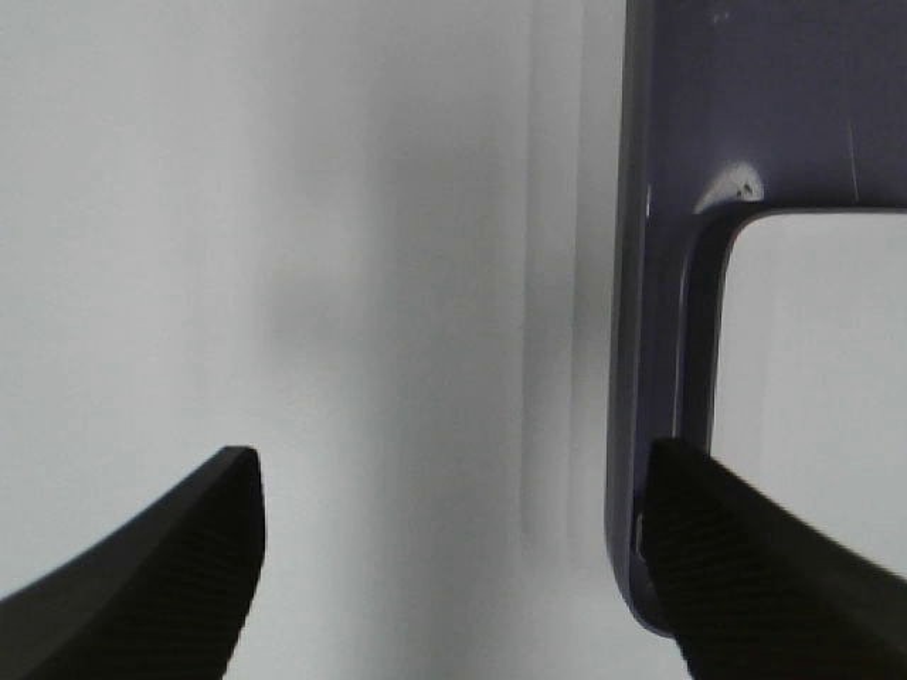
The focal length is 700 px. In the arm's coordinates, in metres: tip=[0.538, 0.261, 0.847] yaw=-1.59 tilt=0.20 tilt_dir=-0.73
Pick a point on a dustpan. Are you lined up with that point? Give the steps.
Dustpan: at (666, 285)
Spot straight below the gripper: (396, 319)
Offset right in the image: about 0.099 m
Offset up in the image: about 0.012 m
Image right, in the arm's axes = (cos(yaw), sin(yaw)) = (cos(-1.59), sin(-1.59)) = (-0.019, -1.000)
Image up, in the arm's axes = (-sin(yaw), cos(yaw)) = (1.000, -0.019)
Move = offset right * image right + offset up * image up = 0.099 * (-0.019, -1.000) + 0.012 * (1.000, -0.019) = (0.010, -0.099) m
New position = tip + move = (0.538, 0.261) + (0.010, -0.099) = (0.548, 0.162) m
Distance to move = sqrt(0.010^2 + (-0.099)^2) = 0.100 m
Lined up (within 0.02 m)? 0.100 >= 0.02, so no
